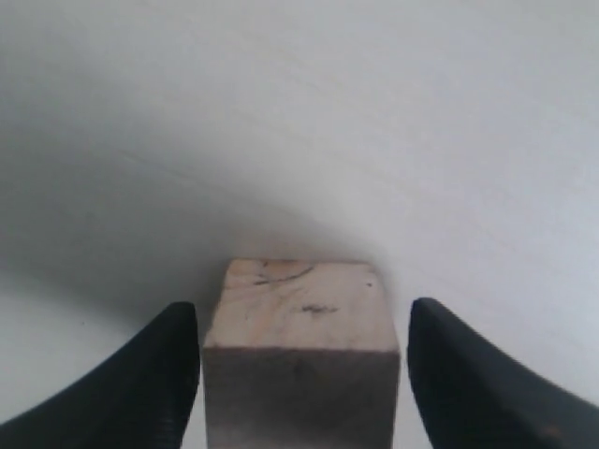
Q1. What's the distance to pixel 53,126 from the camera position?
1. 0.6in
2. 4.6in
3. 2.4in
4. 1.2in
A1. 2

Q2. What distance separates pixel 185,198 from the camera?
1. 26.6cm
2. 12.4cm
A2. 2

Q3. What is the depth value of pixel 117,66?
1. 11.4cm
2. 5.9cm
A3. 1

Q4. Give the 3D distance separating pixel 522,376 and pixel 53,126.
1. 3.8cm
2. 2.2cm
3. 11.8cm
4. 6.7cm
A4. 3

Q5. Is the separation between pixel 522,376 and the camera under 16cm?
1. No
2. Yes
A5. 2

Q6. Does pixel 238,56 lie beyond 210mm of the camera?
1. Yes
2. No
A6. 2

